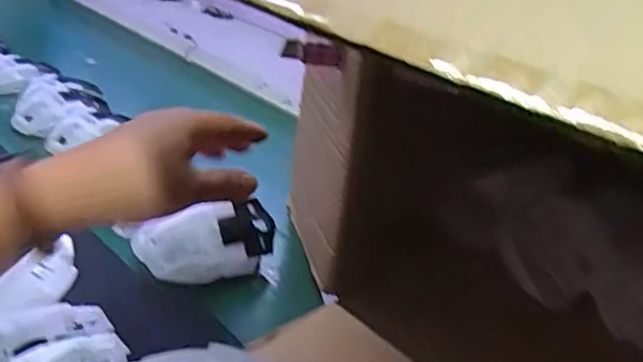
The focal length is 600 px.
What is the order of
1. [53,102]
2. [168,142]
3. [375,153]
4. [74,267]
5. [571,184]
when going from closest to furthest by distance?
[168,142]
[74,267]
[375,153]
[571,184]
[53,102]

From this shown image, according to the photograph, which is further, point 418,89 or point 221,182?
point 418,89

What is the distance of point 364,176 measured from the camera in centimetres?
47.7

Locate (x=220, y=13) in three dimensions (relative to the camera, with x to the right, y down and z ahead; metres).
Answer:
(-0.241, -0.400, 1.427)

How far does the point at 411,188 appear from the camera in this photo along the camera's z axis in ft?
1.644

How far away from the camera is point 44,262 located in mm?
418

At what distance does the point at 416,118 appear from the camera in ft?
1.535

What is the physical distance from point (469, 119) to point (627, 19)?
0.249 meters

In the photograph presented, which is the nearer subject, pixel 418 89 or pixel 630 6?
pixel 418 89

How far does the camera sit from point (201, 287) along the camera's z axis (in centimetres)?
51.2

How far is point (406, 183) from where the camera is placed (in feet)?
1.630

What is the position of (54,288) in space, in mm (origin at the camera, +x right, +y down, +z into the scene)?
(-177, 72, 395)

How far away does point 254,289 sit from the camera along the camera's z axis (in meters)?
0.552

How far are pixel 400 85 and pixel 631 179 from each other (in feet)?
1.101

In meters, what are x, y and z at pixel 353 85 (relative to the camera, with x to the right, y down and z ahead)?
(0.023, -0.070, 0.439)

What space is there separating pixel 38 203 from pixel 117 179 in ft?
0.125

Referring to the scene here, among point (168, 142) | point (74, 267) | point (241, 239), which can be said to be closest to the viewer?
point (168, 142)

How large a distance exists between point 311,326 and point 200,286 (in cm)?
10.5

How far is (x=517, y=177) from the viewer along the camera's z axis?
0.575 metres

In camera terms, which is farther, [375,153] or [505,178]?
[505,178]

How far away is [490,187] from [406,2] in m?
0.191

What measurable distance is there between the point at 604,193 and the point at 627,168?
6.7 centimetres

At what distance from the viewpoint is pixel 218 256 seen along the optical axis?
51.8 cm
